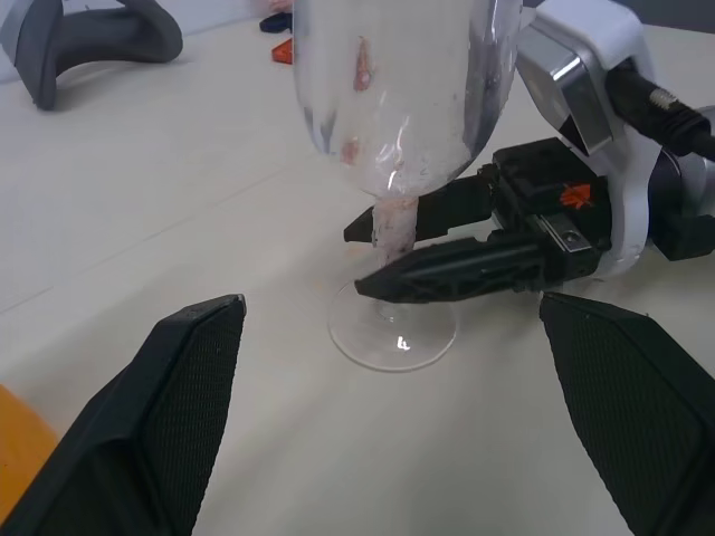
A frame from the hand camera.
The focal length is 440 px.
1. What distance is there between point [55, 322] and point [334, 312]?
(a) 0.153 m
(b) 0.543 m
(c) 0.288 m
a
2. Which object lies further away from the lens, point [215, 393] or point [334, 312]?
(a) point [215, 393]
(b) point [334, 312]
b
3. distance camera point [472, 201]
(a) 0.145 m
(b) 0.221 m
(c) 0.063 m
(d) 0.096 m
b
